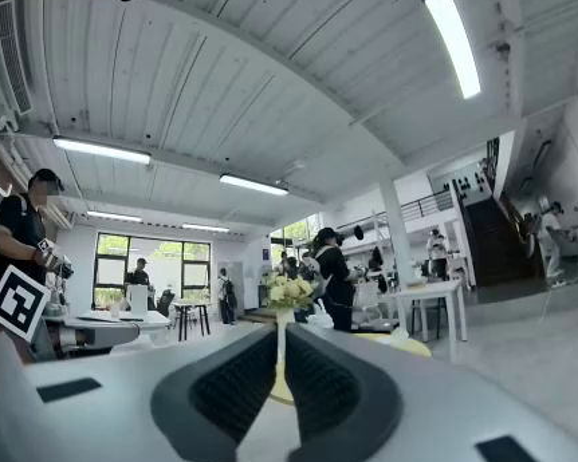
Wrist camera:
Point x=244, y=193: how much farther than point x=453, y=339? Estimated 2.63 m.
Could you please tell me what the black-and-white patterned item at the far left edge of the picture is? It is a square marker with a black-and-white pattern, similar to a fiducial tag.
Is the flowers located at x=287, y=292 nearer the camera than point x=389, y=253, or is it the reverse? The flowers located at x=287, y=292 sits closer.
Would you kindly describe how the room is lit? The room is brightly lit by long ceiling lights and daylight coming through the windows.
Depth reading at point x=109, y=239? Looks like 4.29 m.
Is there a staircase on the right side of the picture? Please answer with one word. Yes
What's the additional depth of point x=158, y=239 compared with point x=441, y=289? 3.12 m, approximately.
